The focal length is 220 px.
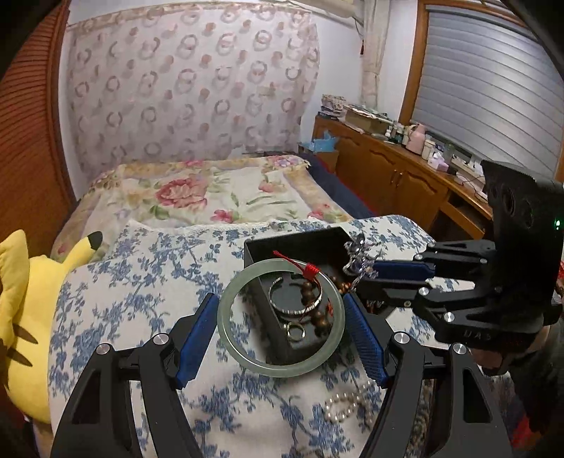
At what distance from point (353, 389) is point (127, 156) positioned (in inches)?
83.93

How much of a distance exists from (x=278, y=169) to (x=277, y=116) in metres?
0.955

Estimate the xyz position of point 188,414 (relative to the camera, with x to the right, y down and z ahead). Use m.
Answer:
(-0.083, 0.155, 0.132)

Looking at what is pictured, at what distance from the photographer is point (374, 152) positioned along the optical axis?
4.811 feet

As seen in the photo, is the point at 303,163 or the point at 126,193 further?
the point at 303,163

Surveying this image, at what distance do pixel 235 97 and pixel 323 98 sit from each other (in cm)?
91.8

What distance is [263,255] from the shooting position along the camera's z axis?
24.6 centimetres

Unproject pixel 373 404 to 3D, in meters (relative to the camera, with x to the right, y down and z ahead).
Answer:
(0.092, 0.165, 0.155)

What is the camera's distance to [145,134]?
56.30 inches

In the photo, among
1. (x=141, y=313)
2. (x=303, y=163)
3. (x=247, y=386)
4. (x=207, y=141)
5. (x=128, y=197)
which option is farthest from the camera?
(x=207, y=141)

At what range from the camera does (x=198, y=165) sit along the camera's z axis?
1.157 meters

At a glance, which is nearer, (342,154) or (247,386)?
(247,386)

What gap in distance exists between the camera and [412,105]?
4.584 ft

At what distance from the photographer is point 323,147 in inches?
69.65

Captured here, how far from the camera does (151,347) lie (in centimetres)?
6.6

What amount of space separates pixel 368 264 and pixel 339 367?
4.49 inches

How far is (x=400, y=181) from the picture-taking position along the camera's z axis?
1319 millimetres
